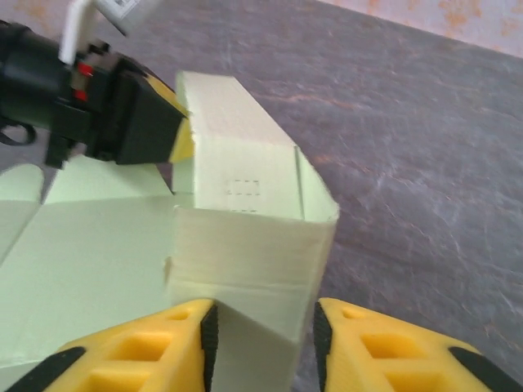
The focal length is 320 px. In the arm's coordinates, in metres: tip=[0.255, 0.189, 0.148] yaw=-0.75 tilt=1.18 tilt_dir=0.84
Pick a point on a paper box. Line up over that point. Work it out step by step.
Paper box: pixel (240, 237)
Spot straight below the gripper: (266, 313)
Error right in the image: about -0.005 m
Error up in the image: about 0.013 m
Image right, in the arm's axes = (cos(yaw), sin(yaw)) = (cos(-0.75), sin(-0.75)) = (0.732, -0.682)
Image up, in the arm's axes = (-sin(yaw), cos(yaw)) = (0.682, 0.732)
Move = error right * image right + error up * image up = -0.005 * (0.732, -0.682) + 0.013 * (0.682, 0.732) = (0.005, 0.013) m
New position = tip + move = (0.255, 0.189) + (0.005, 0.013) = (0.260, 0.202) m
Distance to move = sqrt(0.005^2 + 0.013^2) = 0.014 m
Already lined up (within 0.02 m)? 0.014 < 0.02, so yes
